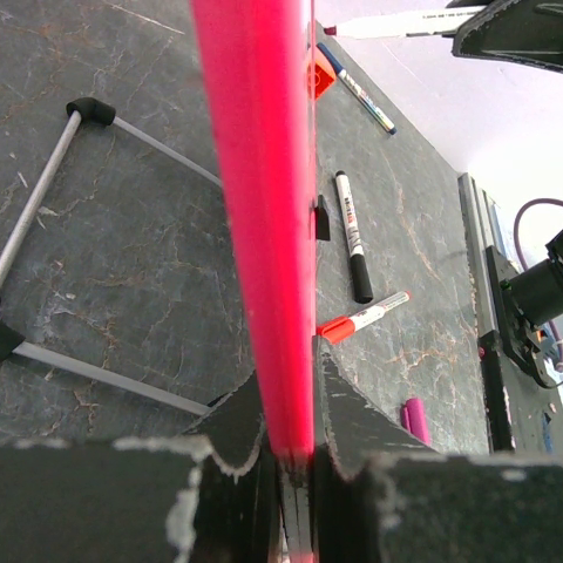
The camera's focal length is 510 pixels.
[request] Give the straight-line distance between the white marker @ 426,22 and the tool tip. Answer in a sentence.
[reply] The Euclidean distance from the gripper fingertips to the white marker @ 426,22 is 15.9 centimeters.
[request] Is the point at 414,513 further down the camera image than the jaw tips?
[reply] Yes.
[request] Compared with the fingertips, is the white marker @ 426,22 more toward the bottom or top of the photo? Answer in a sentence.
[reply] The white marker @ 426,22 is closer to the top edge than the fingertips.
